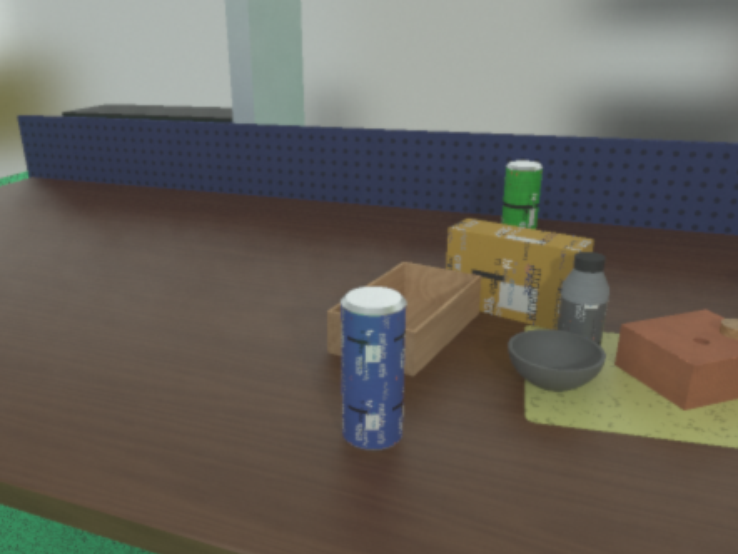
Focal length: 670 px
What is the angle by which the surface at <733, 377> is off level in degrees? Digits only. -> 90
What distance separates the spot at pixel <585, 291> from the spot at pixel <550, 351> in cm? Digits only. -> 7.2
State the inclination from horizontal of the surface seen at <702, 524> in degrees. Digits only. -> 0
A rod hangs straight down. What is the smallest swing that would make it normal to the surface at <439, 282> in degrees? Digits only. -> 90
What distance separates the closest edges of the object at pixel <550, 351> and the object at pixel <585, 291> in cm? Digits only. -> 0.9
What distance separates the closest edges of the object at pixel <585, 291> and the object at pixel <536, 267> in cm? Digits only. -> 2.1
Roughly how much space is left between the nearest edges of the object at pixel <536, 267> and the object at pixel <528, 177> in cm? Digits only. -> 18.7
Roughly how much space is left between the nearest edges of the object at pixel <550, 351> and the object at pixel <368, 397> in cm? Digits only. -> 13.6
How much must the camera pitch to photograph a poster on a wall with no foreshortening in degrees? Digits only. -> 21
